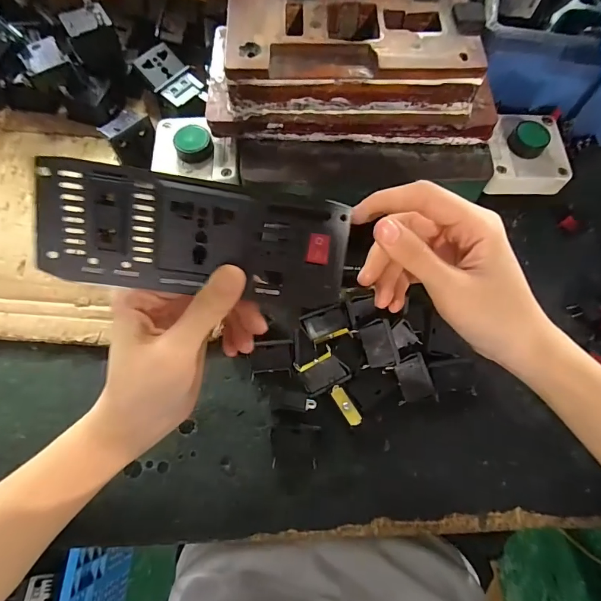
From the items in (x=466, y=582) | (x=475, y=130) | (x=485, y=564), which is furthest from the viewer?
(x=485, y=564)

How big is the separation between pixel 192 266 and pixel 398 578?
1.058 feet

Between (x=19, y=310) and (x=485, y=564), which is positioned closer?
(x=19, y=310)

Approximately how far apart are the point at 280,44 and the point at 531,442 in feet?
1.10

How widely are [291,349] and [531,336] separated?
0.17 meters

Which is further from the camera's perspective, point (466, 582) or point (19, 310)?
point (466, 582)

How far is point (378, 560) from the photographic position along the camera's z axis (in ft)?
1.13

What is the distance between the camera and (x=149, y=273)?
204 mm

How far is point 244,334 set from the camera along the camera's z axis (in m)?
0.22

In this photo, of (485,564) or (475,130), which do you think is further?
(485,564)

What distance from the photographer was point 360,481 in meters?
0.28

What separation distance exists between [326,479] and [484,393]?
135mm

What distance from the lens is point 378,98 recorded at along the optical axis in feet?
0.95

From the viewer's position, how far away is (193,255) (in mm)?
198

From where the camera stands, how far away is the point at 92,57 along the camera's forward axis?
0.38 m

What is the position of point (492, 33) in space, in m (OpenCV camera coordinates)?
(0.152, -0.211, 0.317)

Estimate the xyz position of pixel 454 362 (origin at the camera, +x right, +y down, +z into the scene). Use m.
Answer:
(0.118, 0.048, 0.303)

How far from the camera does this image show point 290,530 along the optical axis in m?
0.27

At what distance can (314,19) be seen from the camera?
288 millimetres

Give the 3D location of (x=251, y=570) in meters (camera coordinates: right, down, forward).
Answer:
(-0.043, 0.238, 0.354)

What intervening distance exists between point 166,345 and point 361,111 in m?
0.22

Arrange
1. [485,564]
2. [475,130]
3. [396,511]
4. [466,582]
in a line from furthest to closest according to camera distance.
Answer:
[485,564] → [466,582] → [475,130] → [396,511]

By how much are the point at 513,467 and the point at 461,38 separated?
305mm
